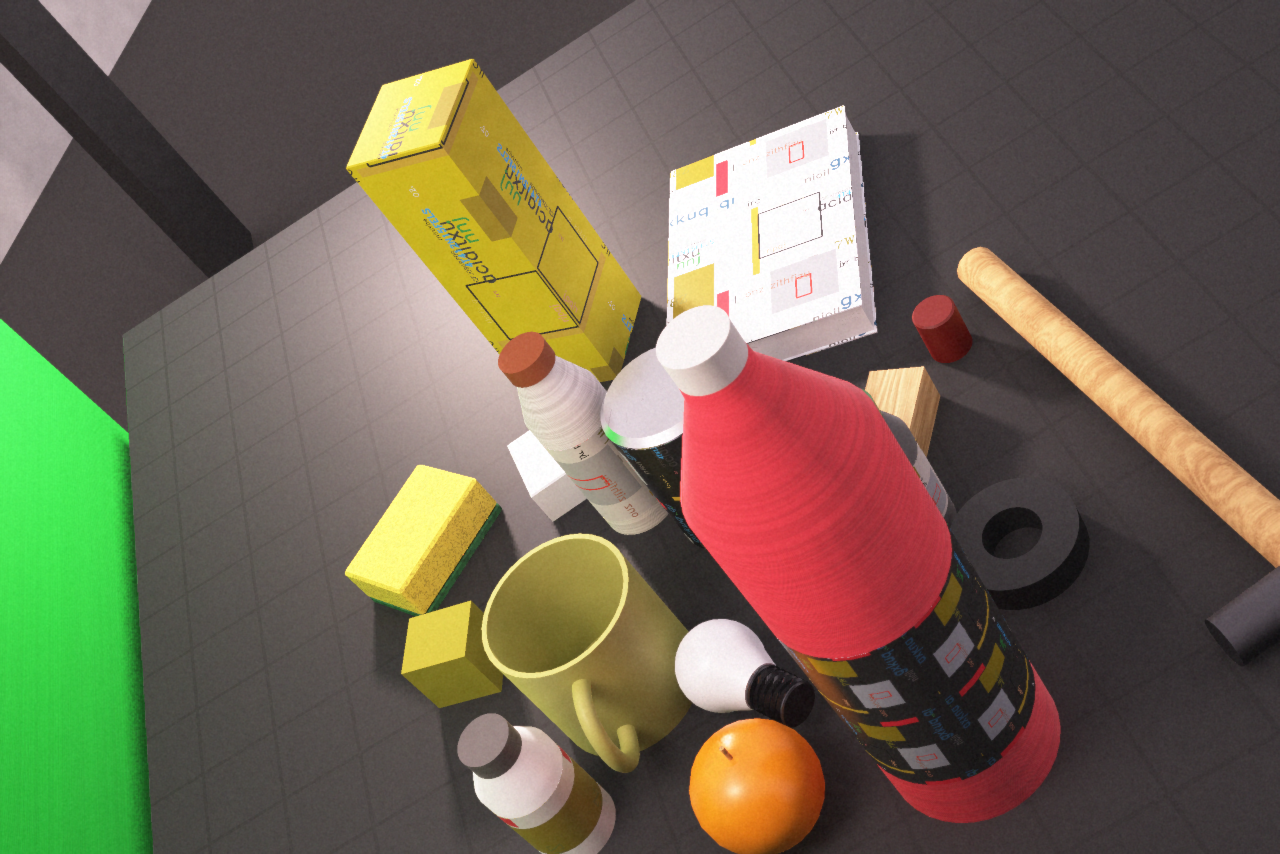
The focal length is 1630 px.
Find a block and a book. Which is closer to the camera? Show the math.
Block: pixel (450, 656), depth ≈ 94.6 cm
Book: pixel (777, 238), depth ≈ 106.1 cm
Compare the depths: 94.6 < 106.1
Closer to the camera: block
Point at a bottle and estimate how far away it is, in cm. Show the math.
Location: (536, 787)
Opposite edges: (503, 820), (565, 753)
Span in the image = √((565 − 503)² + (820 − 753)²) = 91 px
Real span ≈ 4.6 cm
Distance = focal length × real span ÷ span in the image = 1630 × 4.6 ÷ 91 = 82.4 cm
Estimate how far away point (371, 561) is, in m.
1.041
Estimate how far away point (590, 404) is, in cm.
92.6
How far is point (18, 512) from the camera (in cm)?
126.2
